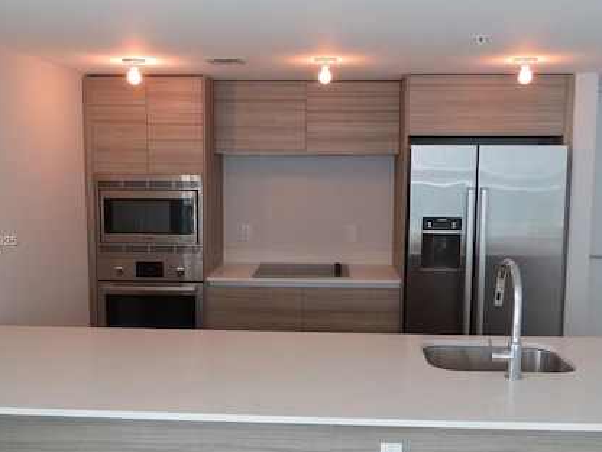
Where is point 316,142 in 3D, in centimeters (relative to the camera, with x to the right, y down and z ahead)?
(10, -52, 402)

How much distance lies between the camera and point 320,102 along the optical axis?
13.1ft

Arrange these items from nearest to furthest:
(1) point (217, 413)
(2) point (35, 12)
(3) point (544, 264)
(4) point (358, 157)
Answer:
(1) point (217, 413) → (2) point (35, 12) → (3) point (544, 264) → (4) point (358, 157)

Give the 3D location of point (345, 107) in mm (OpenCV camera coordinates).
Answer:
(276, -738, 4009)

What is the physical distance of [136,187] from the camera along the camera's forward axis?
3.88 metres

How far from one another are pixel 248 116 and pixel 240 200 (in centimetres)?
68

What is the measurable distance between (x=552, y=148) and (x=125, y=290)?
265 cm

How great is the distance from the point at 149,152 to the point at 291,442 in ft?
7.71

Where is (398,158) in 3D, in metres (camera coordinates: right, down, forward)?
(0.64, -0.44, 4.18)

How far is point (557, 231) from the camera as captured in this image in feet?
12.0

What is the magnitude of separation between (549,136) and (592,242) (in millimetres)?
912

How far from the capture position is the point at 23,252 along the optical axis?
10.1 ft

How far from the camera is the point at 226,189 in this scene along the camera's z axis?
4.45 meters

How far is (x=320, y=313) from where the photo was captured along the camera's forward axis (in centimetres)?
389

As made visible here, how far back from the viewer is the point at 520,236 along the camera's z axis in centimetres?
367

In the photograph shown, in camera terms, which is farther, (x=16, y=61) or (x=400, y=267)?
(x=400, y=267)

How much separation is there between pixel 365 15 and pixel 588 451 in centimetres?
160

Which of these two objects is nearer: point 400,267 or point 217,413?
point 217,413

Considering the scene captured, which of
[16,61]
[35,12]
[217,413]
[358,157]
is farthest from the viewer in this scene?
[358,157]

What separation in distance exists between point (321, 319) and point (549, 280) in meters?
1.35

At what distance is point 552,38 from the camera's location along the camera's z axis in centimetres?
265

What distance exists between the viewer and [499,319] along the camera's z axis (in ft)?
12.2

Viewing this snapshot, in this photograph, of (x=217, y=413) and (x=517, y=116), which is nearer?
(x=217, y=413)
